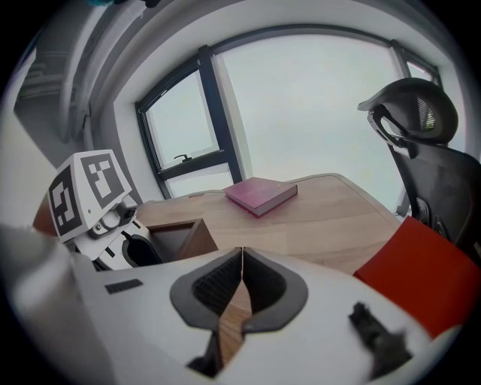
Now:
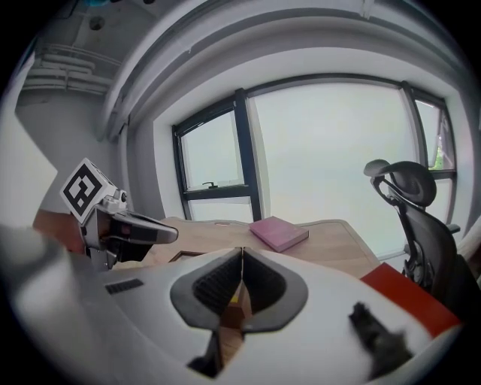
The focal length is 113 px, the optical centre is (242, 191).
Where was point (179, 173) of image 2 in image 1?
[149, 153]
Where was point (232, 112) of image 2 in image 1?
[197, 72]
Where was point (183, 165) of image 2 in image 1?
[152, 143]
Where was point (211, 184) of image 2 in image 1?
[184, 157]
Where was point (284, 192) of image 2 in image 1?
[265, 154]
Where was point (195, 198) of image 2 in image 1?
[170, 177]
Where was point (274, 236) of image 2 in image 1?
[252, 196]
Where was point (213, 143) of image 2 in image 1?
[180, 112]
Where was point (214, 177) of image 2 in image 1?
[186, 148]
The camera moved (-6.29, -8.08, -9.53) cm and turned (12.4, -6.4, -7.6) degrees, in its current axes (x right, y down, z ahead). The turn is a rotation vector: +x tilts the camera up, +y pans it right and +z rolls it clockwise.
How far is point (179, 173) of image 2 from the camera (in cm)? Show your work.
Match in image 1: (149, 153)
Lens distortion: too large to triangulate
Depth by eye: about 125.5 cm
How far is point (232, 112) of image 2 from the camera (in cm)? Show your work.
Match in image 1: (197, 72)
Lens distortion: too large to triangulate
Depth by eye: about 94.7 cm
